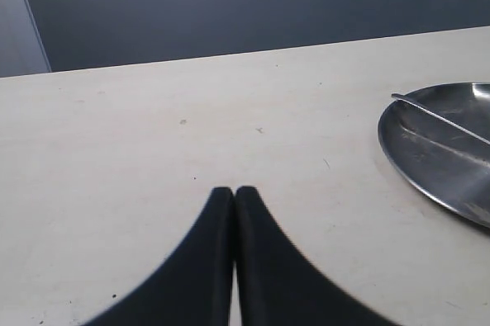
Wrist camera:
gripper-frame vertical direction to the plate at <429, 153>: down
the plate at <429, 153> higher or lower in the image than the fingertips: higher
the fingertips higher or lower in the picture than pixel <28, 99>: lower
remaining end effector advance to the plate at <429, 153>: 27.9 centimetres
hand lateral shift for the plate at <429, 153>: right: 20.5 centimetres
